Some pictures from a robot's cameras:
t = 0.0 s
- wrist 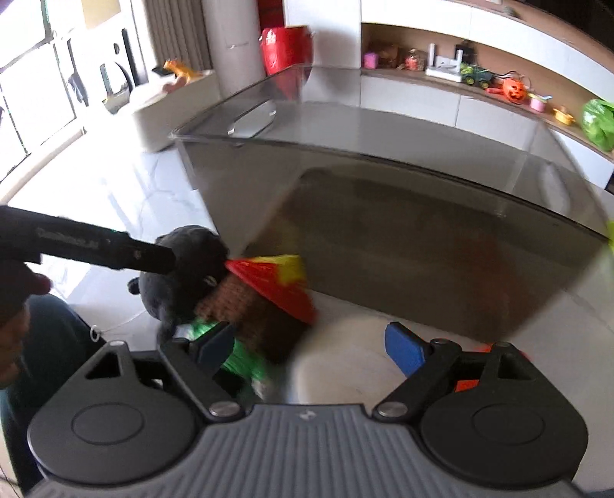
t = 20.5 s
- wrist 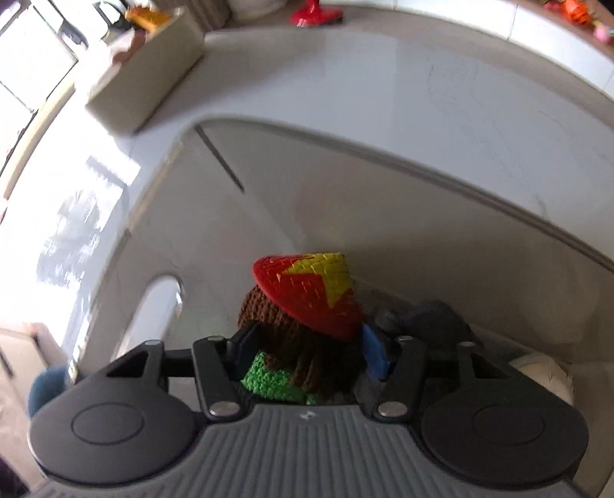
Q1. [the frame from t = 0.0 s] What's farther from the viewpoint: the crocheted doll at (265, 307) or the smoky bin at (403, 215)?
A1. crocheted doll

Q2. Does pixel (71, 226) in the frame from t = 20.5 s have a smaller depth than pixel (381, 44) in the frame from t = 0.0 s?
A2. yes

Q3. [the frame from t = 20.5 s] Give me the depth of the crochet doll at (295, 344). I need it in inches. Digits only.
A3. 5.0

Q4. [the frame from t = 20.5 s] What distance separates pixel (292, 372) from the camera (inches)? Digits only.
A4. 5.0

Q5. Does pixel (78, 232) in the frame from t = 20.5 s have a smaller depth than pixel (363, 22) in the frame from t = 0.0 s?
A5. yes

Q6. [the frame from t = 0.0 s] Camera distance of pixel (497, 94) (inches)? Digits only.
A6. 44.1

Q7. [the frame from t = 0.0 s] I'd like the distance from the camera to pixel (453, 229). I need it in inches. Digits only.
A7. 5.2

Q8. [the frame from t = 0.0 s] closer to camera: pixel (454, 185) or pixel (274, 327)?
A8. pixel (454, 185)

